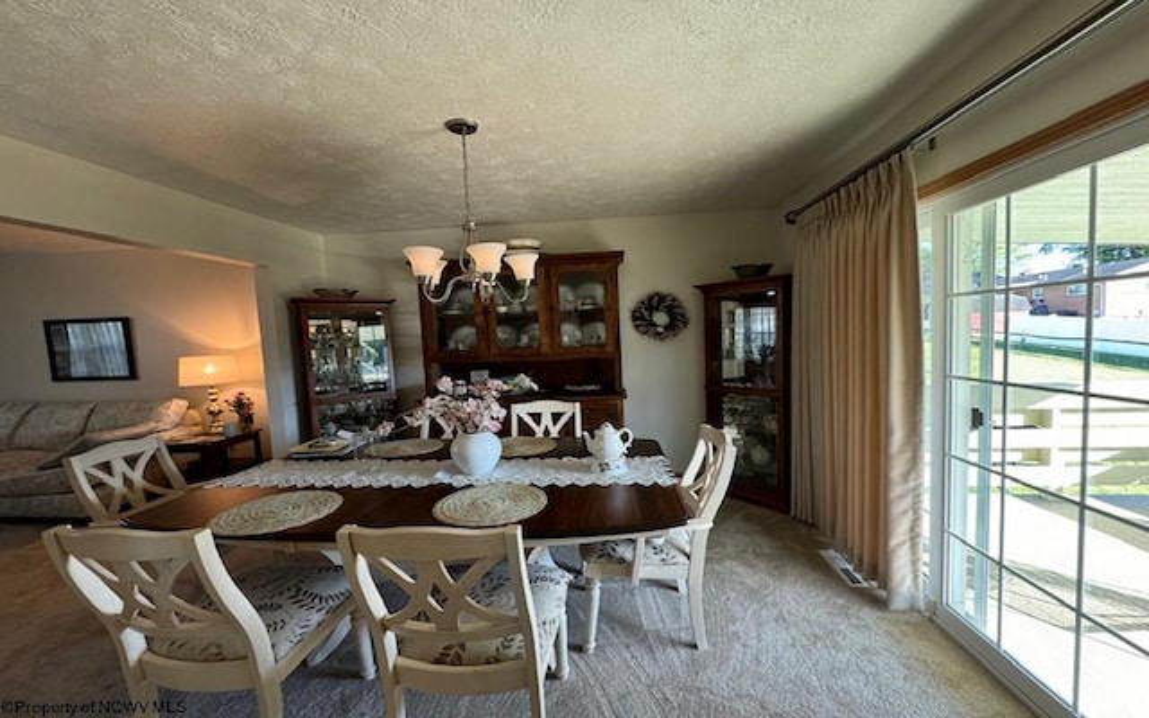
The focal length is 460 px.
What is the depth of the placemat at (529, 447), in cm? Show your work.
Endpoints: (501, 445), (557, 445)
True span ≈ 30.5 cm
Span in pixels = 557 − 501 = 56 px
Depth = focal length × true span / span in pixels = 460 × 30.5 / 56 = 250.5 cm
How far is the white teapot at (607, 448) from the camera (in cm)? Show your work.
Endpoints: (607, 421), (607, 474)
True span ≈ 23.8 cm
Span in pixels = 474 − 421 = 53 px
Depth = focal length × true span / span in pixels = 460 × 23.8 / 53 = 206.6 cm
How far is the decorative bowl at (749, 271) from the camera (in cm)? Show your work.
Endpoints: (731, 270), (773, 265)
True span ≈ 31.0 cm
Span in pixels = √((773 − 731)² + (270 − 265)²) = 42 px
Depth = focal length × true span / span in pixels = 460 × 31.0 / 42 = 339.5 cm
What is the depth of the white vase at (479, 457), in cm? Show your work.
Endpoints: (450, 453), (502, 453)
True span ≈ 23.2 cm
Span in pixels = 502 − 450 = 52 px
Depth = focal length × true span / span in pixels = 460 × 23.2 / 52 = 205.2 cm
